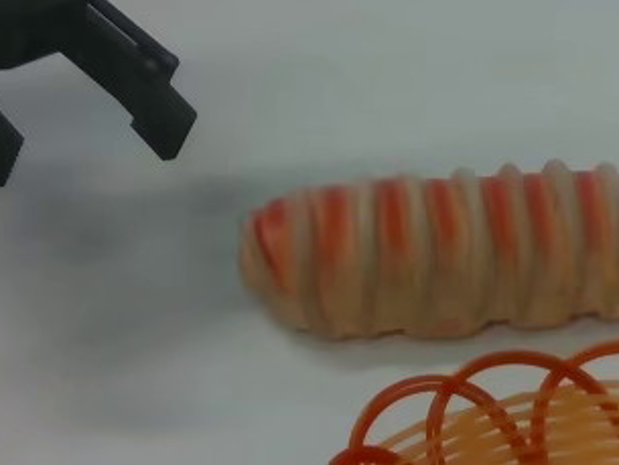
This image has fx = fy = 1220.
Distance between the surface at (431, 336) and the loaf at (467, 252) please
~3.6 centimetres
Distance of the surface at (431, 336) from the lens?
I'd estimate 40.2 centimetres.
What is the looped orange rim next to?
The looped orange rim is next to a ridged tan and red toy-like object.
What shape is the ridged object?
long with a rounded end
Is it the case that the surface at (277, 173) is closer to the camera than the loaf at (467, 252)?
Nope.
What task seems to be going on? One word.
grasping
